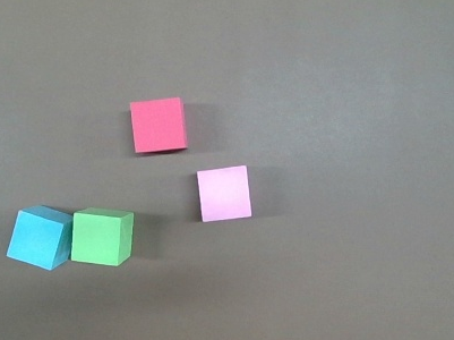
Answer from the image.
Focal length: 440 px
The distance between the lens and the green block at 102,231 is 0.529 m.
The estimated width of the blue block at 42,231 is 0.069 m.
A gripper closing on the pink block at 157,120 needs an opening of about 0.061 m.
